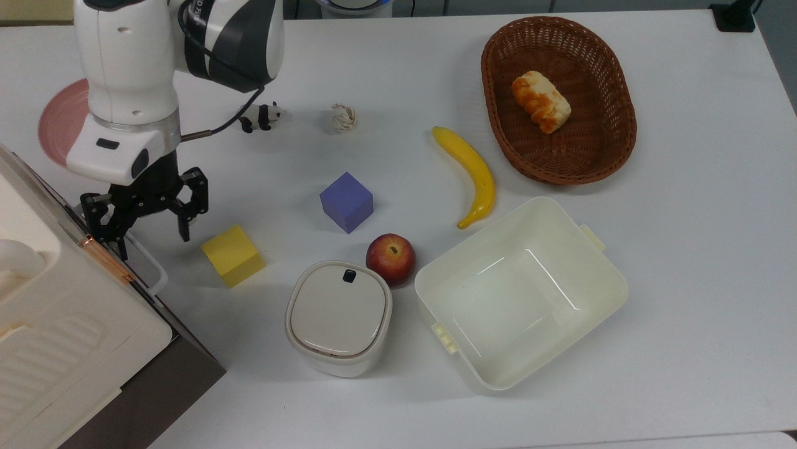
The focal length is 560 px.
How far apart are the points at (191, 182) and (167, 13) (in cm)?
23.1
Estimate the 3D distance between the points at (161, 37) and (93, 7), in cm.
5.9
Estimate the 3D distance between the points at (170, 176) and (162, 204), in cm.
5.5
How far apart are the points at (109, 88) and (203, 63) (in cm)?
10.0
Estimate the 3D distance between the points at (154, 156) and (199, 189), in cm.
12.2
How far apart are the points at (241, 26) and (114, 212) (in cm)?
28.5
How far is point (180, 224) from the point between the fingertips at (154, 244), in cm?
4.3
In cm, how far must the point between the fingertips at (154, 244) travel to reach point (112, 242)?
6.0
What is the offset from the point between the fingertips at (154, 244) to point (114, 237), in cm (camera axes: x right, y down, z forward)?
-2.1, -1.1, -6.3
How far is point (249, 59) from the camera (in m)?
0.582
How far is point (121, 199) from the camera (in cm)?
64.6
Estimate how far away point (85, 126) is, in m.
0.563
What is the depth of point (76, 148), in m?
0.549
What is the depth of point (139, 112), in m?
0.555
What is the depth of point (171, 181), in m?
0.647
